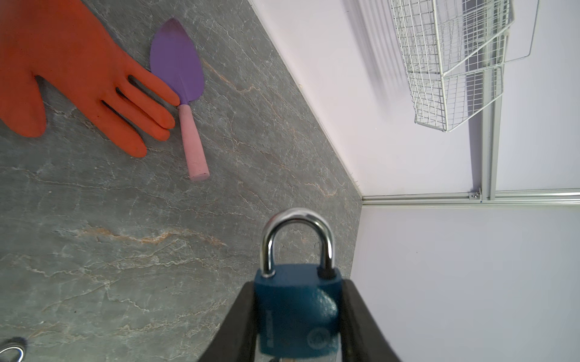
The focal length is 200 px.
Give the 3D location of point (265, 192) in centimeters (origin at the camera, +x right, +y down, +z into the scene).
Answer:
(-5.8, 2.8, 41.8)

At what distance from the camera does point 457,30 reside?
373mm

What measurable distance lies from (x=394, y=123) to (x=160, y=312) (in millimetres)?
634

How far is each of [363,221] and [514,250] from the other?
0.424m

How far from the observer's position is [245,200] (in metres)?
0.378

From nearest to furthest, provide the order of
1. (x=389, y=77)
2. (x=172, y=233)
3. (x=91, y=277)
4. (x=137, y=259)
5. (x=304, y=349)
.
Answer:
1. (x=304, y=349)
2. (x=91, y=277)
3. (x=137, y=259)
4. (x=172, y=233)
5. (x=389, y=77)

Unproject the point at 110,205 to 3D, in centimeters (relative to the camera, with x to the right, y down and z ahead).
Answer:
(-20.8, 2.9, 23.0)

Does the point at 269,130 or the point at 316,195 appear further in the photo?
the point at 316,195

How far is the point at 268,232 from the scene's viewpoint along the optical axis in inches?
3.57

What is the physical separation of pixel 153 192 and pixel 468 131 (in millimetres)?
699

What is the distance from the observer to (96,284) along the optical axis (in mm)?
217

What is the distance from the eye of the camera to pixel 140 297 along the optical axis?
0.803 feet

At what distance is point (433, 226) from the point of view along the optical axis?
2.277ft

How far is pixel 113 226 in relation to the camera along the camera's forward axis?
23.1 cm

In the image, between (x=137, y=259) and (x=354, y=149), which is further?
(x=354, y=149)

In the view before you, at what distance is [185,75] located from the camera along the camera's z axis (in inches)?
11.86

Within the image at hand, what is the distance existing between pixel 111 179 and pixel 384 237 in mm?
786

